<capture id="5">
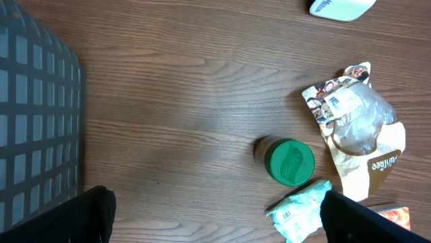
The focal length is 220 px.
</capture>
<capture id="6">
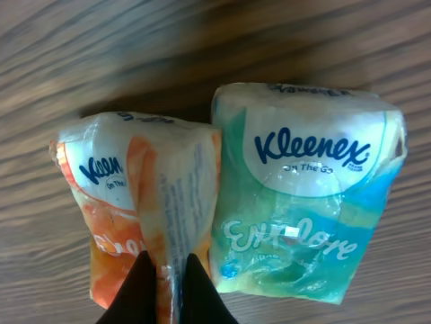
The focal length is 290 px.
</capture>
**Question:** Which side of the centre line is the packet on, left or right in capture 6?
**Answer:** right

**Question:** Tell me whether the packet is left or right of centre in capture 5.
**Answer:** right

